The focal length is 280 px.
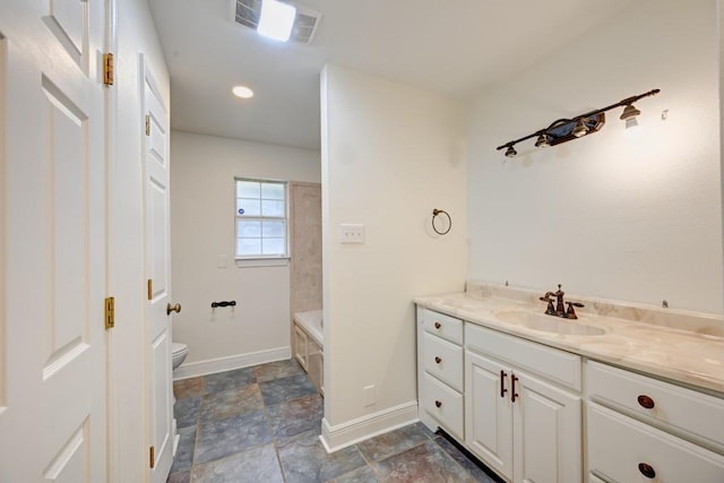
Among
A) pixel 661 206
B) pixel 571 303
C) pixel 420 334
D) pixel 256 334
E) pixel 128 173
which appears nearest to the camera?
pixel 128 173

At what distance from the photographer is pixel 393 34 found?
1.59 metres

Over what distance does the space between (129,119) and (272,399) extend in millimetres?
2152

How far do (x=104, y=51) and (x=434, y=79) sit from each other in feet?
6.03

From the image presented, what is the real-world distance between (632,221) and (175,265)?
348cm

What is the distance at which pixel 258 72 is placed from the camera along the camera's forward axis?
192cm

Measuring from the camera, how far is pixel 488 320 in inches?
59.1

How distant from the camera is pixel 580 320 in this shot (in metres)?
1.51

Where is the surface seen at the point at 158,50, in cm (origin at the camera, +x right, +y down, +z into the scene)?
(-114, -107, 159)

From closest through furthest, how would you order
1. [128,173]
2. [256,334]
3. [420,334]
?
[128,173]
[420,334]
[256,334]

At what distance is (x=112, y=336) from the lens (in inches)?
37.6

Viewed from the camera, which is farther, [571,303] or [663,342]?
[571,303]

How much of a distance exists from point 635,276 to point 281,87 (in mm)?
2484

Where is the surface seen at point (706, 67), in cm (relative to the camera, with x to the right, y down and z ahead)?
(151, -76, 124)

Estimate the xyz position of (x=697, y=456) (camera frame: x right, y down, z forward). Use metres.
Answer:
(1.01, 0.65, 0.86)

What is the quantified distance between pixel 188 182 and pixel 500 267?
2957 millimetres

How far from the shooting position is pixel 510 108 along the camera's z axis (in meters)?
2.04

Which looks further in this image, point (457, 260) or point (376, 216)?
point (457, 260)

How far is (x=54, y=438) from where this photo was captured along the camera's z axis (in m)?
0.64

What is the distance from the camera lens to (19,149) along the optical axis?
1.83ft

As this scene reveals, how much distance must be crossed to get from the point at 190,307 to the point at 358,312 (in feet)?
6.30

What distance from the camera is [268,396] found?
7.78ft

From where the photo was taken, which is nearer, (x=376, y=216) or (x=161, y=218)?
(x=161, y=218)
